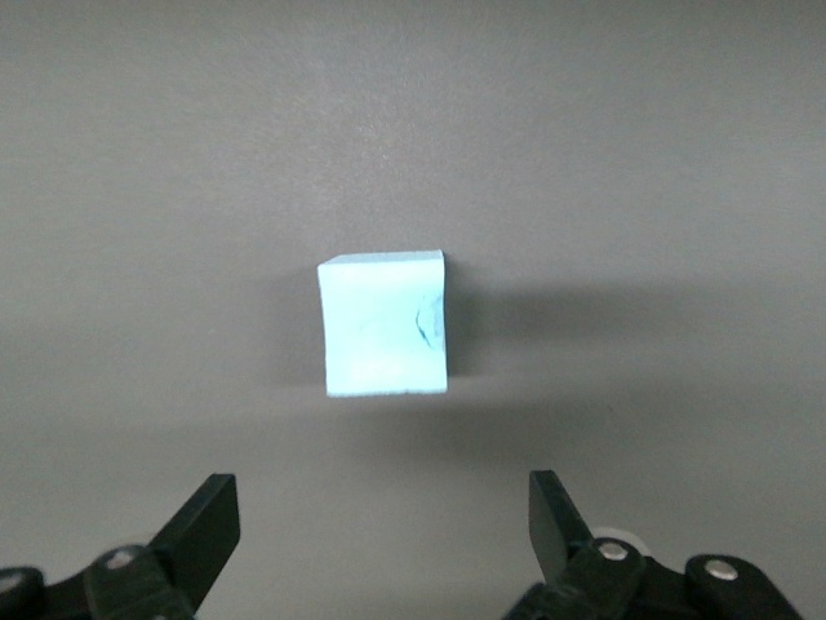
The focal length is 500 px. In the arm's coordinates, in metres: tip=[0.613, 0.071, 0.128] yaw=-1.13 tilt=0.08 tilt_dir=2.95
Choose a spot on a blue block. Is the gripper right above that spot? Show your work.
Blue block: pixel (385, 323)
Going straight down, the gripper lands at: (409, 389)
Gap right in the picture ≈ -0.007 m
Gap up in the picture ≈ 0.049 m
Picture right, in the arm's axes = (cos(yaw), sin(yaw)) = (cos(-1.13), sin(-1.13)) = (0.427, -0.904)
Picture up, in the arm's axes = (-sin(yaw), cos(yaw)) = (0.904, 0.427)
Move = gap right * picture right + gap up * picture up = -0.007 * (0.427, -0.904) + 0.049 * (0.904, 0.427) = (0.041, 0.027) m
Goal = tip + move = (0.613, 0.071) + (0.041, 0.027) = (0.654, 0.098) m
Length of the move = sqrt(0.041^2 + 0.027^2) = 0.049 m
Lined up (within 0.02 m)? 0.049 >= 0.02, so no
